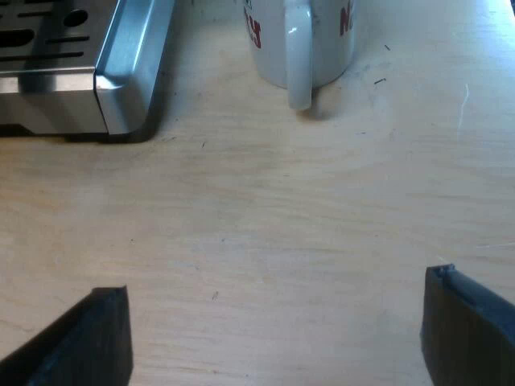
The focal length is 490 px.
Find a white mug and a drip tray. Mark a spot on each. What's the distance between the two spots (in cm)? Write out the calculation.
White mug: pixel (297, 40), depth: about 30.1 cm
Drip tray: pixel (120, 72), depth: about 33.0 cm
Offset across the image: about 11.7 cm
Depth offset = 33.0 - 30.1 = 2.9 cm
Straight-line distance = sqrt(offset across the image^2 + depth offset^2) = sqrt(11.7^2 + 2.9^2) = 12.1 cm
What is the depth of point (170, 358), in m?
0.280
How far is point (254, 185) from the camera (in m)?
0.335
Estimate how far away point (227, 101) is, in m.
0.378
